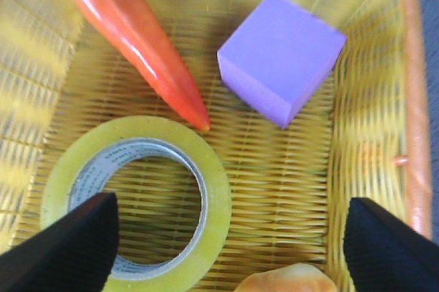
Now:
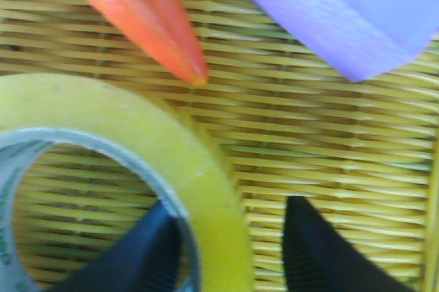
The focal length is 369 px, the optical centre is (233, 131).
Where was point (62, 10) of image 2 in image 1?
[136, 97]
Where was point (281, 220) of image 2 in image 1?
[249, 204]
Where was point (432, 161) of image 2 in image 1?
[327, 169]
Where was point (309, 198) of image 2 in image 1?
[264, 191]
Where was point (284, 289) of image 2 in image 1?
[253, 243]
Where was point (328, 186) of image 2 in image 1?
[274, 183]
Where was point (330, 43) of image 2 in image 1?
[266, 106]
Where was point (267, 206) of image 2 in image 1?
[242, 196]
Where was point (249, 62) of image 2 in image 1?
[231, 121]
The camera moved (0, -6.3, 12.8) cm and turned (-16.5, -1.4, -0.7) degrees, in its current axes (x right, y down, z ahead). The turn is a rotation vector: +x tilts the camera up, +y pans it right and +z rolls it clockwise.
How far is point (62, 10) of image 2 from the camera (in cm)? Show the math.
In image 1: (136, 97)
Lens distortion: small
With the camera's turn undone = (136, 97) rotated by (16.5, 1.4, 0.7) degrees = (140, -17)
Parallax in x = 140 - 62 = 78 px
Pixels from centre = 140 - 233 = -93 px
Depth = (focal length × move right - pixels from centre × move ahead) / parallax = (369 × 0 - (-93) × 12.8) / 78 = (0 - (-1190.4)) / 78 = 1190.4 / 78 = 15.3 cm
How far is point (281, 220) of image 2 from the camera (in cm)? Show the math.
In image 1: (249, 204)
Lens distortion: small
With the camera's turn undone = (249, 204) rotated by (16.5, 1.4, 0.7) degrees = (258, 97)
Parallax in y = 97 - 220 = -123 px
Pixels from centre = 97 - 131 = -34 px
Depth = (focal length × move down - pixels from centre × move ahead) / parallax = (369 × (-6.3) - (-34) × 12.8) / (-123) = (-2324.7 - (-435.2)) / (-123) = -1889.5 / (-123) = 15.4 cm
